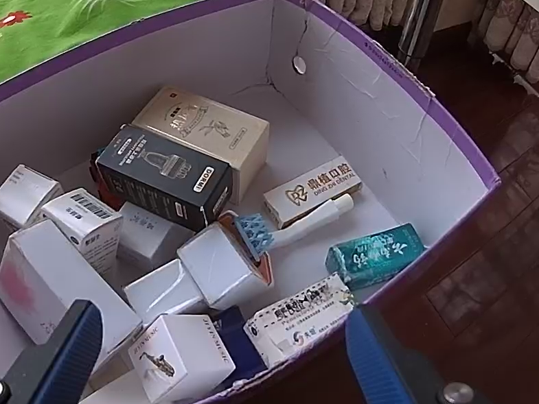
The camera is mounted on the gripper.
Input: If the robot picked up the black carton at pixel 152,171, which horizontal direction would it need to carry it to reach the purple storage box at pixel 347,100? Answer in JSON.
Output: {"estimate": "right"}
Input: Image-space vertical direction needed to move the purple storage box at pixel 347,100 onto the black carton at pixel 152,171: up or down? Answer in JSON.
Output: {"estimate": "down"}
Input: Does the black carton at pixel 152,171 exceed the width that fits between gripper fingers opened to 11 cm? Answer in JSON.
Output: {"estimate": false}
